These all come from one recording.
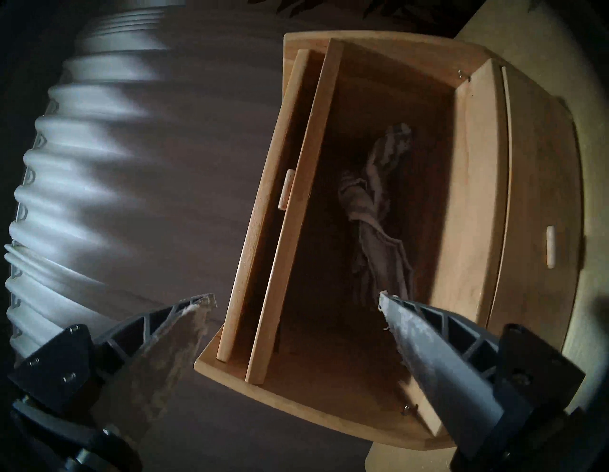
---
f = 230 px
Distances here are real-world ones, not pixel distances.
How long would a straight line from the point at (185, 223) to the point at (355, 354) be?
97.5 cm.

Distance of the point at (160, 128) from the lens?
106.2 cm.

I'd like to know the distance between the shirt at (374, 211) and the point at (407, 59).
18.6 cm.

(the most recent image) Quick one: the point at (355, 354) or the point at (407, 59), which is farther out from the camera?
The point at (355, 354).

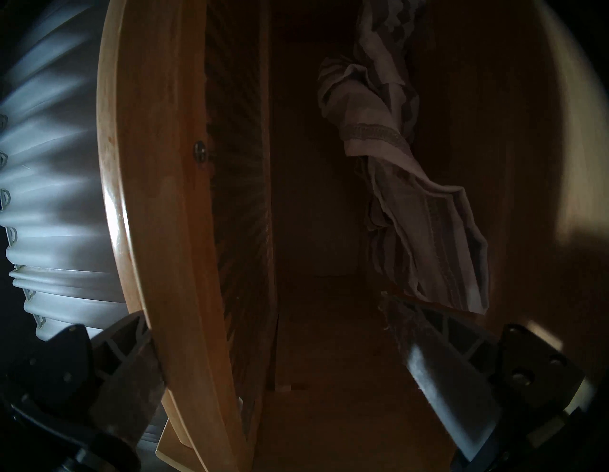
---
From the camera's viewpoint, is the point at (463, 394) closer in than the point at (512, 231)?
Yes.

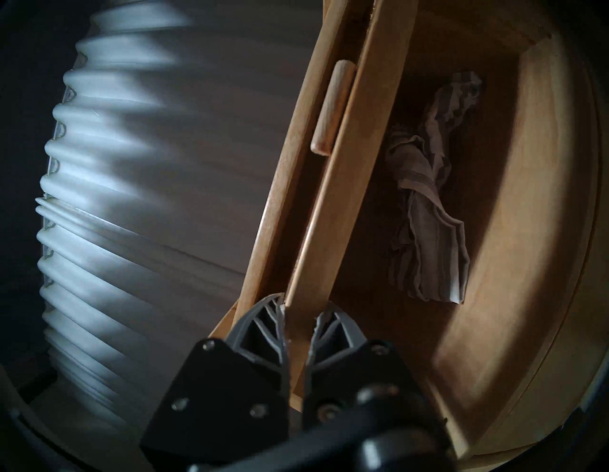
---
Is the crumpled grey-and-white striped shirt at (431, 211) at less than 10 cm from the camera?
No.

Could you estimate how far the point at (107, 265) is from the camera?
113.8 cm.

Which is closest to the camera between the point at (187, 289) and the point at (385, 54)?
The point at (385, 54).

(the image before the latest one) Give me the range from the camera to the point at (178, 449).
12.9 cm.

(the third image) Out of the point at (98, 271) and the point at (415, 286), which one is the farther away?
The point at (98, 271).

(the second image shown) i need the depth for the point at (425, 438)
13.9 cm.

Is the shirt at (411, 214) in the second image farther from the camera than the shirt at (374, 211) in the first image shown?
No.

